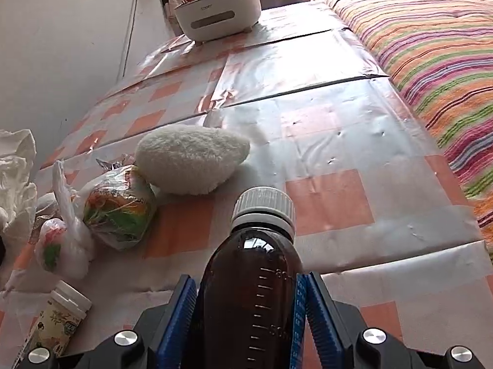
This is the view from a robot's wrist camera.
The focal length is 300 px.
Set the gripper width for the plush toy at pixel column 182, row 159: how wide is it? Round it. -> Something like 6cm.
